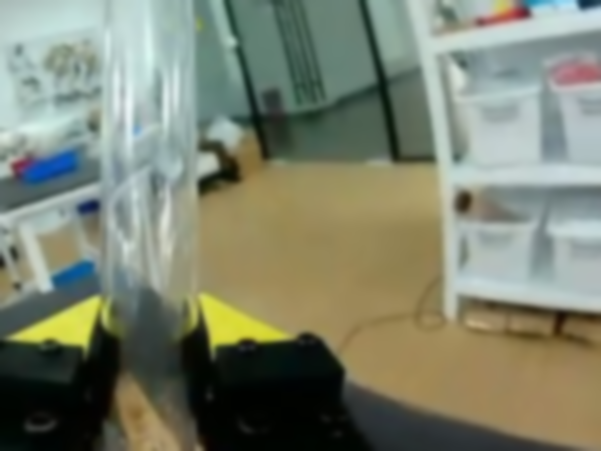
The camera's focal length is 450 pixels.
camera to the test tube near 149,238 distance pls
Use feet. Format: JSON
{"answer_ft": 0.3}
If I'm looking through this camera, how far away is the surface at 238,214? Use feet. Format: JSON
{"answer_ft": 10.4}
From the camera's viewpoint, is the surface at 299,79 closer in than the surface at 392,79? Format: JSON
{"answer": false}
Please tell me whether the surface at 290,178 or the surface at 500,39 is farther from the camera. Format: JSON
{"answer": "surface at 290,178"}
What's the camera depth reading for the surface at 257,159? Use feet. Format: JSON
{"answer_ft": 13.4}
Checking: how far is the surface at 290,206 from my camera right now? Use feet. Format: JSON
{"answer_ft": 10.2}
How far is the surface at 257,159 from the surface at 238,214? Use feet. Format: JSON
{"answer_ft": 3.5}
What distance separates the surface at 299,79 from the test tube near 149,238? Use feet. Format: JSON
{"answer_ft": 12.7}
